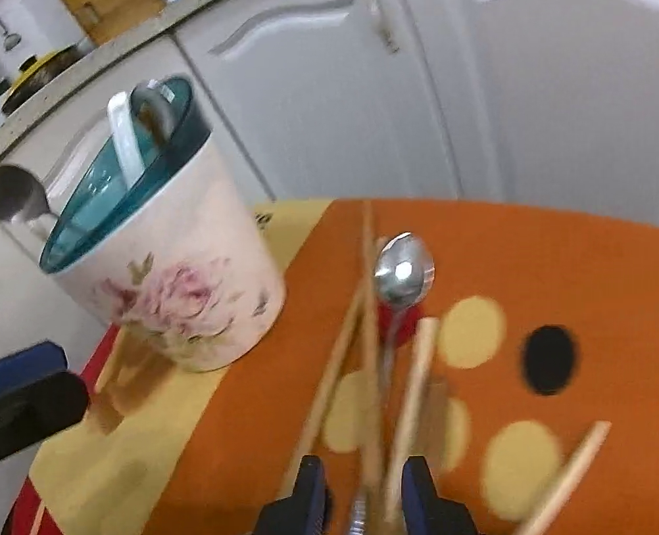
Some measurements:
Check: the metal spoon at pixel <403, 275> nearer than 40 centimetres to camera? yes
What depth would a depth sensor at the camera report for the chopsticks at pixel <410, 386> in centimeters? About 17.1 centimetres from the camera.
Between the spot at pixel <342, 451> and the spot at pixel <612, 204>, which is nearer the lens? It looks like the spot at pixel <342, 451> is nearer.
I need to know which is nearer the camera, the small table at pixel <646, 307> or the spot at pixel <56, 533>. That's the small table at pixel <646, 307>.
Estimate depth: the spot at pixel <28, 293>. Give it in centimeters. It's roughly 52.3 centimetres from the lens.
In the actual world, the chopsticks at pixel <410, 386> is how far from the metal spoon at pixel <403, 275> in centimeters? About 6.3 centimetres, straight-line.
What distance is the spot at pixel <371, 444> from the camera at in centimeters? Roughly 15.6 centimetres from the viewpoint.
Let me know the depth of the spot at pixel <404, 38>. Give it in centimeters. I'd estimate 51.4 centimetres.
